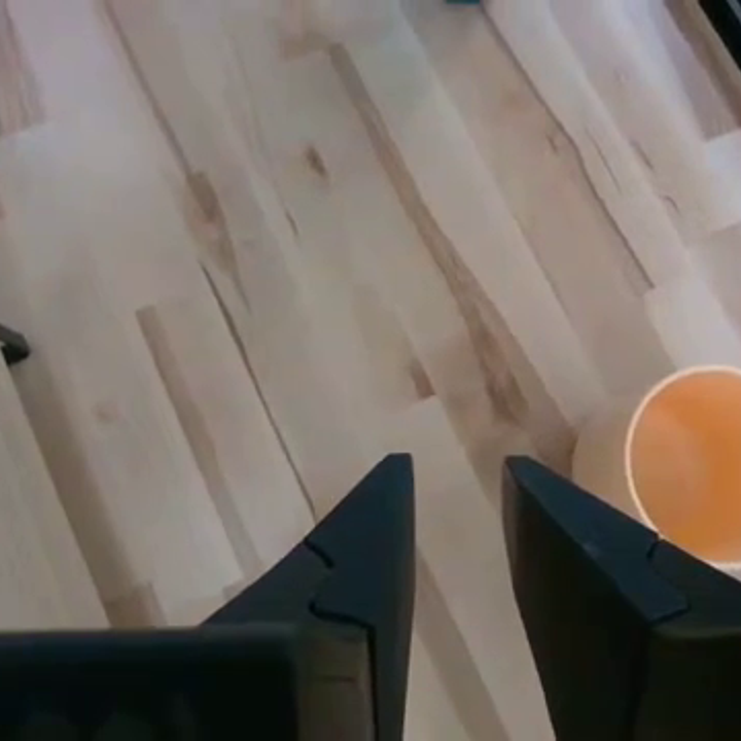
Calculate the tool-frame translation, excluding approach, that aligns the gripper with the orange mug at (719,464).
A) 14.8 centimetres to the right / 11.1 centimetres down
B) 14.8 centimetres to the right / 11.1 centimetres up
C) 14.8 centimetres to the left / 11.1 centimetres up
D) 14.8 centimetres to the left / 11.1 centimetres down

A)

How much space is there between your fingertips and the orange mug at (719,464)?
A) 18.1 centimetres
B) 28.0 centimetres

B)

